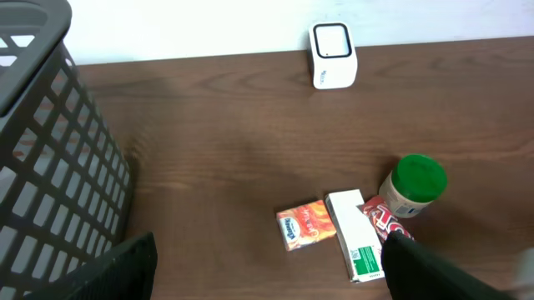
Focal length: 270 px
In reality, the white box at (x=356, y=233) is 53 millimeters wide.
The longest side of the white box at (x=356, y=233) is approximately 123 millimeters.
